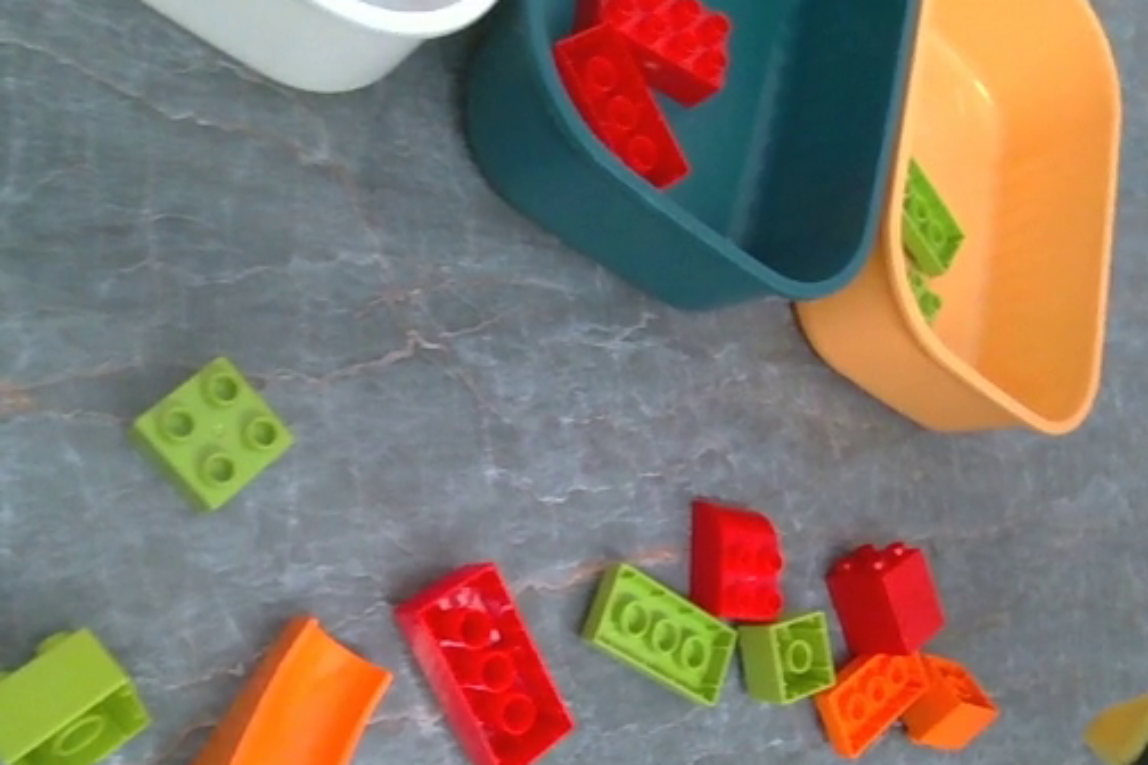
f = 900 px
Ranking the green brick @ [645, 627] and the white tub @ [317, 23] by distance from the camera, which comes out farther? The green brick.
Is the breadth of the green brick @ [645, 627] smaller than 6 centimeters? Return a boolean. True
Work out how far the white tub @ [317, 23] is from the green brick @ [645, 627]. 22.2 centimeters.
